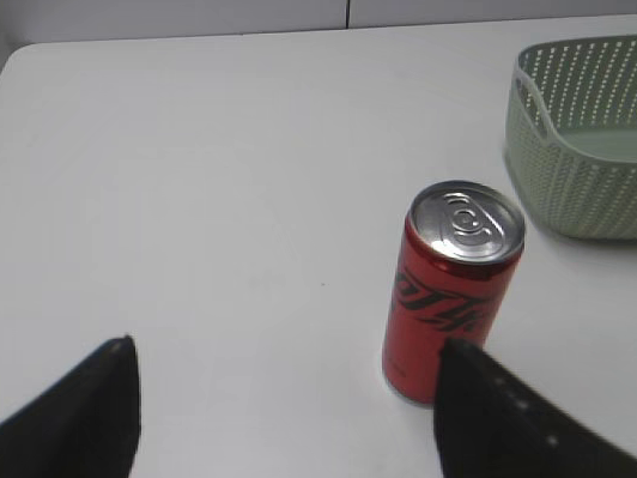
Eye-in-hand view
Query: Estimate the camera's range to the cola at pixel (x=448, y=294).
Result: 27.8 cm
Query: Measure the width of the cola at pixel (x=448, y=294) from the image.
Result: 5.2 cm
